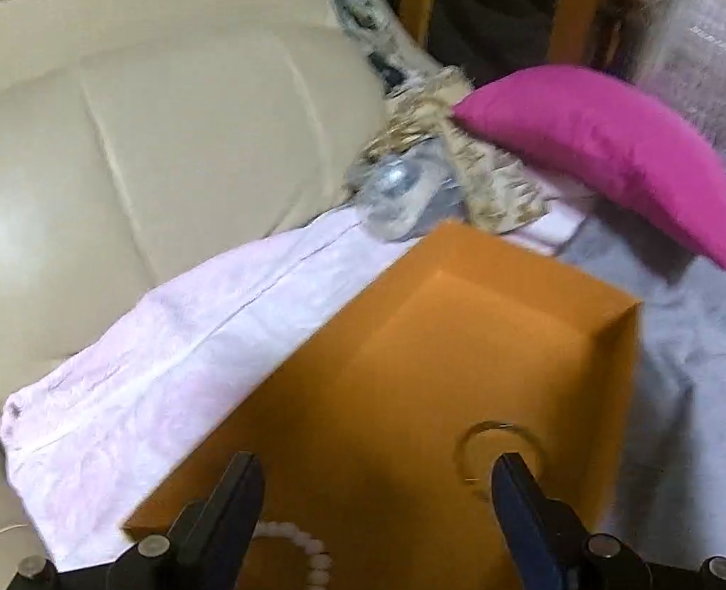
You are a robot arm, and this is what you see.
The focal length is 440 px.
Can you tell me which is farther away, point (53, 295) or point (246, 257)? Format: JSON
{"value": "point (246, 257)"}
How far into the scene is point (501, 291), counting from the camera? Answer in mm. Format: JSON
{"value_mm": 404}
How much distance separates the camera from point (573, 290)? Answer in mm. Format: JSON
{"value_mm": 359}
